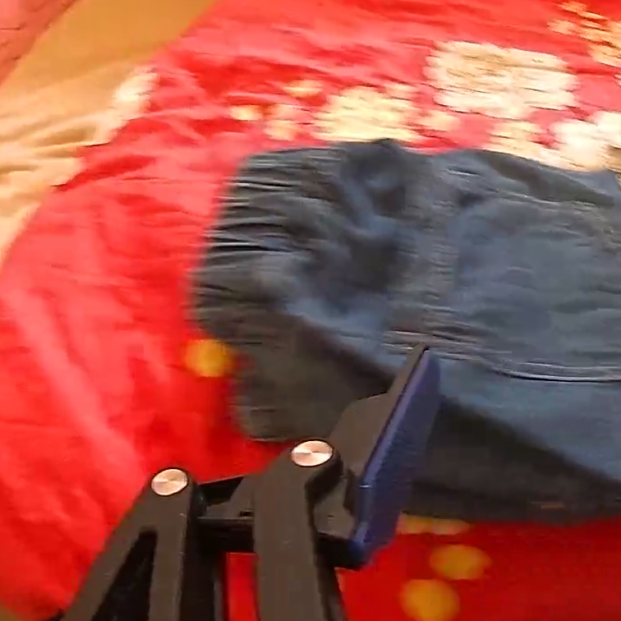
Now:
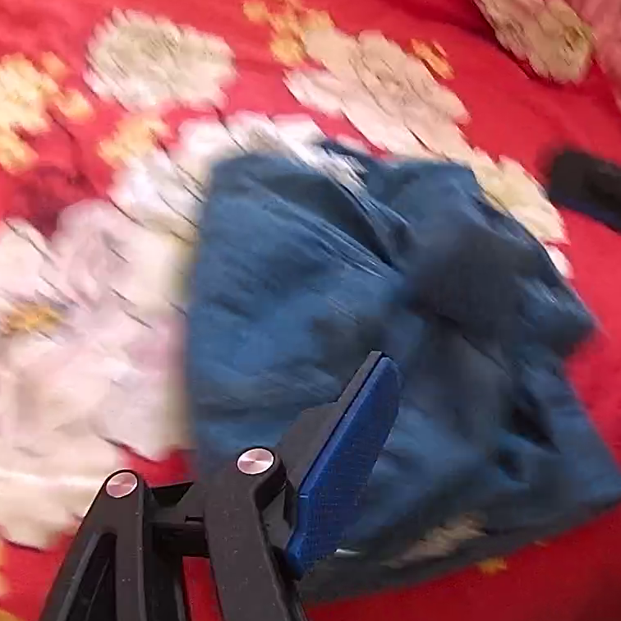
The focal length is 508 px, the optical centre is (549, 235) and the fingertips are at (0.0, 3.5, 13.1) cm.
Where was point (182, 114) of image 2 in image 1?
[546, 116]
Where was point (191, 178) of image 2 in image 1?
[583, 164]
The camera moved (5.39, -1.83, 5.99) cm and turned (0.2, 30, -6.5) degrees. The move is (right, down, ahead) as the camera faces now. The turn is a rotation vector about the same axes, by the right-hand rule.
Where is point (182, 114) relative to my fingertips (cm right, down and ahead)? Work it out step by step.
Match in image 1: (546, 116)
Lens distortion: too large to triangulate
Depth by eye ≈ 23.5 cm
Right of the camera ≈ -21.6 cm
Down from the camera ≈ -7.1 cm
Offset = (right, down, depth) − fingertips = (-21.6, -7.1, 23.5) − (0.0, 3.5, 13.1) = (-21.6, -10.6, 10.4) cm
If I closed now, would that point be between the fingertips? no
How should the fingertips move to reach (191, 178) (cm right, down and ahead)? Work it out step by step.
Match in image 1: (583, 164)
Lens distortion: too large to triangulate
Depth by eye ≈ 21.3 cm
Right of the camera ≈ -18.4 cm
Down from the camera ≈ -2.9 cm
Offset = (right, down, depth) − fingertips = (-18.4, -2.9, 21.3) − (0.0, 3.5, 13.1) = (-18.4, -6.4, 8.2) cm
If I closed now, would that point be between the fingertips? no
